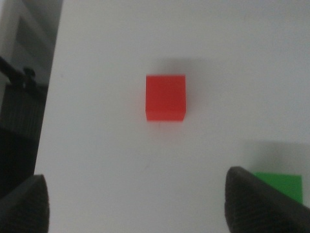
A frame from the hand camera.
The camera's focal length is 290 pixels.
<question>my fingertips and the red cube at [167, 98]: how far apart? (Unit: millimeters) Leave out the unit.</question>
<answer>244</answer>
